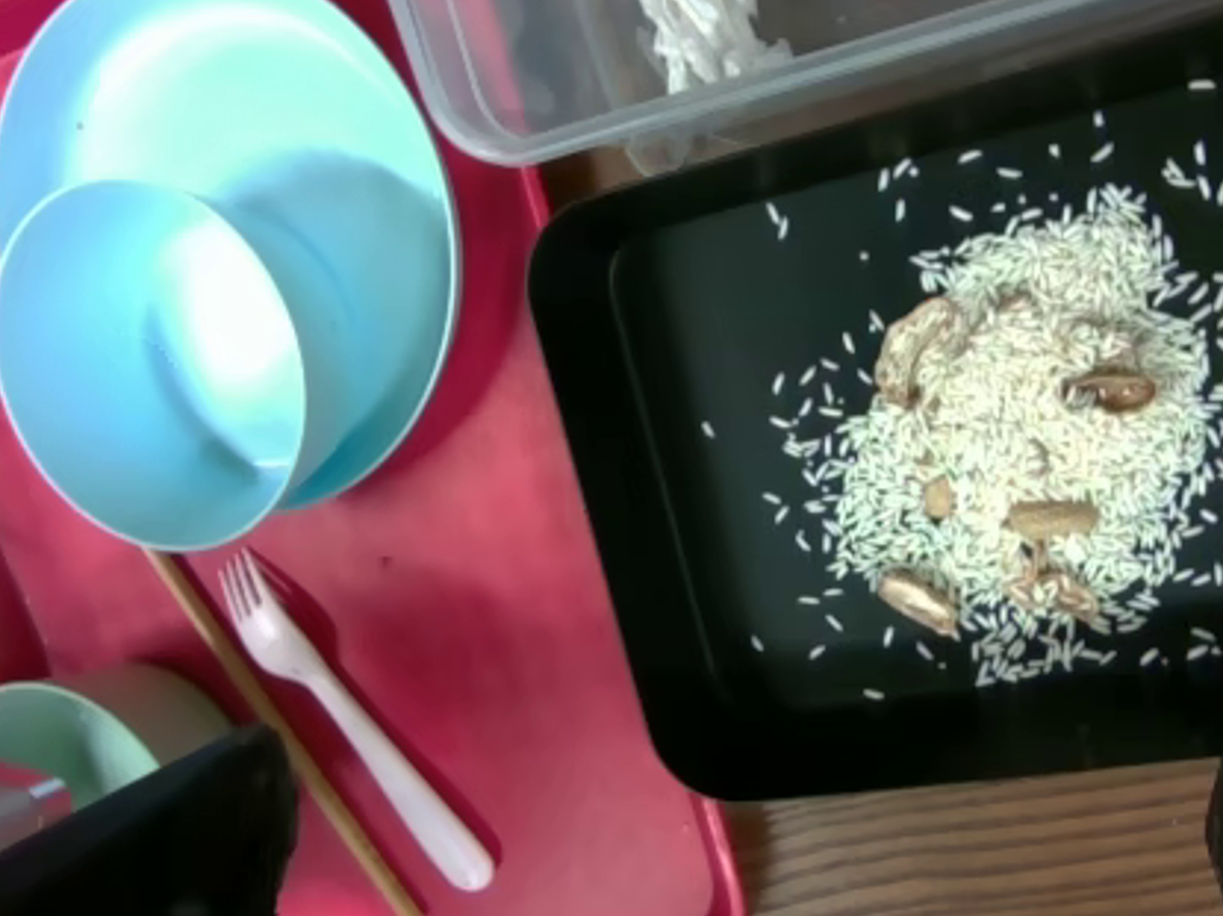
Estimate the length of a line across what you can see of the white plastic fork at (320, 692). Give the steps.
Actual span: about 15.7 cm
Edge pixels: (222, 568), (477, 889)
Apparent span = sqrt((477 - 222)^2 + (889 - 568)^2) = 410 px
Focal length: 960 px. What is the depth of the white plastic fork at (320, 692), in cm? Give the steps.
Distance from the camera = focal length * actual span / apparent span = 960 * 15.7 / 410 = 36.8 cm
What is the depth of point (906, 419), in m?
0.291
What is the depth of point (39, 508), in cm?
38.3
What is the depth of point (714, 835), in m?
0.324
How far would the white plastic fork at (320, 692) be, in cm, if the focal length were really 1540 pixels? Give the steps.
Distance from the camera = focal length * actual span / apparent span = 1540 * 15.7 / 410 = 59.0 cm
